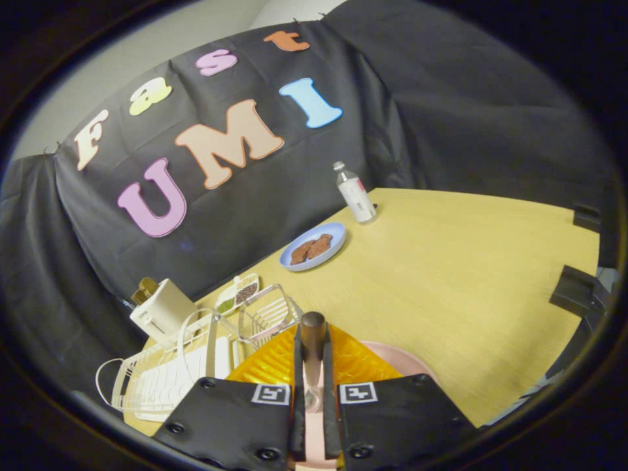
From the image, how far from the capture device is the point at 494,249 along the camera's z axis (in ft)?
0.775

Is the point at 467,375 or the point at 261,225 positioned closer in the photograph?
the point at 467,375

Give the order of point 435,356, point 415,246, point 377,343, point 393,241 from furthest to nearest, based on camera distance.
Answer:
point 393,241
point 415,246
point 377,343
point 435,356

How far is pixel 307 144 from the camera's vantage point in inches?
33.21

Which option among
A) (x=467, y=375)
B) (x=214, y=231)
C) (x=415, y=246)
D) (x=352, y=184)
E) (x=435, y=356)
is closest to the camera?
(x=467, y=375)

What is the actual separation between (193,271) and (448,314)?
92.2 centimetres

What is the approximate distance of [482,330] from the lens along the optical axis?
15.3 cm

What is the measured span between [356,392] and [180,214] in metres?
0.921

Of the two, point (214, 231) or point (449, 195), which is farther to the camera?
point (214, 231)

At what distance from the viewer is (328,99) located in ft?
2.646

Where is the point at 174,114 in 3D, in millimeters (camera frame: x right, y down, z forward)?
(-621, -635, 654)

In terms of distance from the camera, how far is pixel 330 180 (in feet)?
2.872

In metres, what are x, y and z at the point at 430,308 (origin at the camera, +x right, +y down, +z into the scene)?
(0.151, 0.107, 0.234)

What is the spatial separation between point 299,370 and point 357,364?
0.094ft

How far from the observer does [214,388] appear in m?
0.056

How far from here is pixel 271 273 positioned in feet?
2.013

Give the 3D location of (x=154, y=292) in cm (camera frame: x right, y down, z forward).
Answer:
(-47.5, 18.8, 48.3)

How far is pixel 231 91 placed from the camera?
705 millimetres

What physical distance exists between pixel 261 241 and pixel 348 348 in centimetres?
81.4

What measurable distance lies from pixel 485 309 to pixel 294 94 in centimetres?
107.0

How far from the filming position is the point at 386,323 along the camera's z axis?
0.256 meters

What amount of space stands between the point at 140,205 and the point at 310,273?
2.661ft

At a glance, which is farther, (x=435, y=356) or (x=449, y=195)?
(x=449, y=195)
